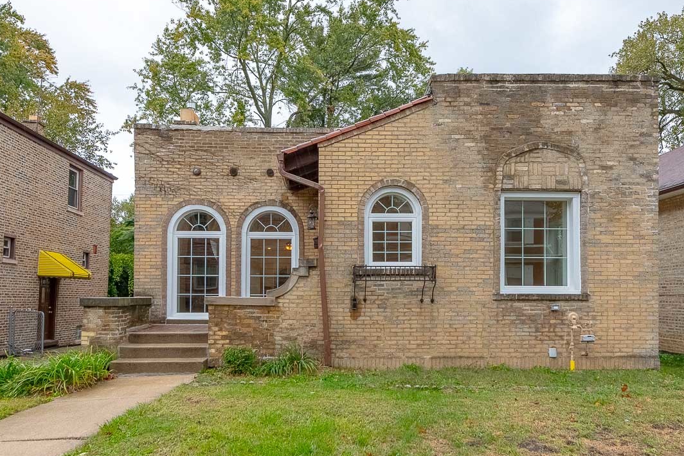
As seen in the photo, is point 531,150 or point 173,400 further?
point 531,150

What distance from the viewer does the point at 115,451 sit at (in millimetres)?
4656

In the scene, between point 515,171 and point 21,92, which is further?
point 21,92

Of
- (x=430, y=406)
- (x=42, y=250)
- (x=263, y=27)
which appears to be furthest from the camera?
(x=263, y=27)

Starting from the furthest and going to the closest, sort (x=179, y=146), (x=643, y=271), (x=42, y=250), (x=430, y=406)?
(x=42, y=250)
(x=179, y=146)
(x=643, y=271)
(x=430, y=406)

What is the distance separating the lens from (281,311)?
27.7 feet

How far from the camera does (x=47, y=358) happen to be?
9.16 metres

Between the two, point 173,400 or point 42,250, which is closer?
point 173,400

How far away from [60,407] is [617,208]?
8.15 m

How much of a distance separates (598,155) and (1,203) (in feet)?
42.4

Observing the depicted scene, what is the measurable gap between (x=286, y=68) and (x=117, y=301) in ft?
56.2

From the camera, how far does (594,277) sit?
8300mm

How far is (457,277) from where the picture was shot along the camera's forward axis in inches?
330

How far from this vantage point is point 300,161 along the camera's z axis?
30.2 feet

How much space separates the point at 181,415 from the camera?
5.66 meters

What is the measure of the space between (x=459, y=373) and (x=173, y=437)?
171 inches

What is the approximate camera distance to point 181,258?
11010 millimetres

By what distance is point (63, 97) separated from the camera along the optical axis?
1070 inches

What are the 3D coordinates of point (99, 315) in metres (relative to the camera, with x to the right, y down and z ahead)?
(-3.84, 1.39, 8.98)

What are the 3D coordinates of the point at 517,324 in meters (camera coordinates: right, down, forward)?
(2.72, 1.49, 8.33)

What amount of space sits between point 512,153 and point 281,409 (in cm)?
520

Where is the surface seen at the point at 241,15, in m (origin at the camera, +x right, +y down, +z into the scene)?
(-4.25, -9.07, 23.05)

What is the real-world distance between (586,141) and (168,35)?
21172 millimetres
